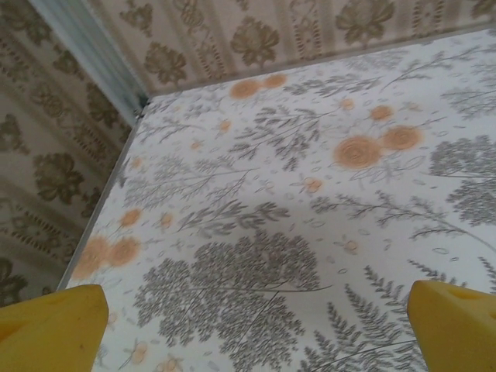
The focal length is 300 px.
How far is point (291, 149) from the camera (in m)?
0.307
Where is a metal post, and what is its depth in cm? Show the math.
Location: (86, 54)
Edges: (80, 64), (111, 39)
Apparent span = √((111 − 80)² + (64 − 39)²) = 40 px
True span ≈ 5.7 cm
Depth = focal length × true span / apparent span = 300 × 5.7 / 40 = 42.8 cm
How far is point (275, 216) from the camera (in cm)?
26.5
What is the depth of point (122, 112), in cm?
48.7
